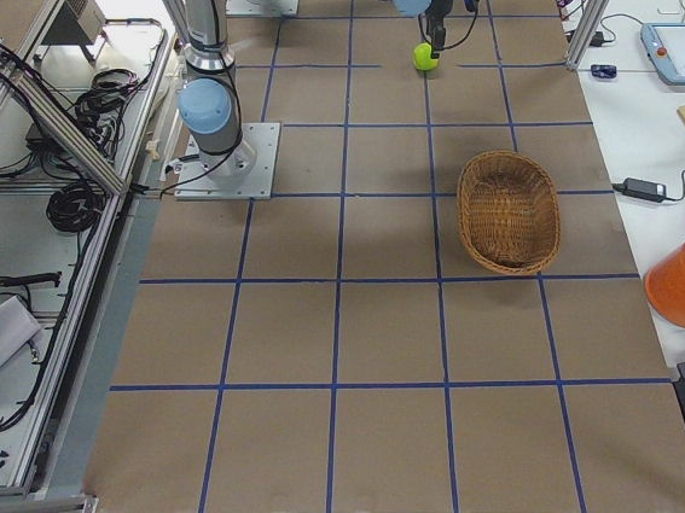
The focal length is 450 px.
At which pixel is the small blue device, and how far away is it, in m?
(599, 70), 1.492 m
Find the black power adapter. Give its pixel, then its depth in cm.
(649, 191), 125.3 cm
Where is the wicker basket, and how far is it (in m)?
(509, 211), 1.132 m
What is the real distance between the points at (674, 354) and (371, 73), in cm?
112.2
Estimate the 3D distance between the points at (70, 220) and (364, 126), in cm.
146.0
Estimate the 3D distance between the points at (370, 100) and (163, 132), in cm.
145.9
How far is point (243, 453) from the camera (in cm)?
88.6
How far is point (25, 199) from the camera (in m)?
1.952
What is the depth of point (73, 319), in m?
1.698
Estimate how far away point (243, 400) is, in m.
0.934
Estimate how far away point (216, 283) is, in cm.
106.1
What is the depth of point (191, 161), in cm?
121.5
